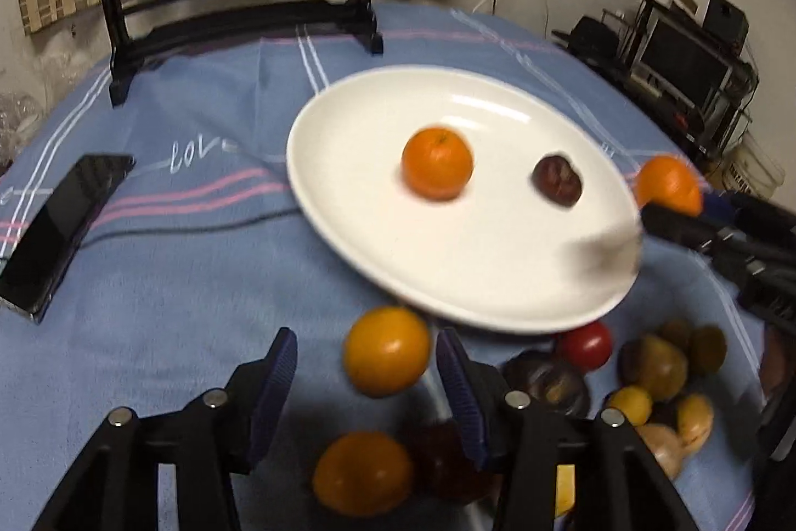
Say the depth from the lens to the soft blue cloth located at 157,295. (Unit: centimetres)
16.0 centimetres
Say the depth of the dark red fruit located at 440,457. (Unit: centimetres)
10.3 centimetres
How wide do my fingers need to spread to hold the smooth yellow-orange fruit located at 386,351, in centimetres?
3.8 centimetres
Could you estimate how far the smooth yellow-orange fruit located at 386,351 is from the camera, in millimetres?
124 millimetres
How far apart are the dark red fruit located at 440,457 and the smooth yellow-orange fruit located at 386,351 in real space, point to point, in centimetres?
4.6 centimetres
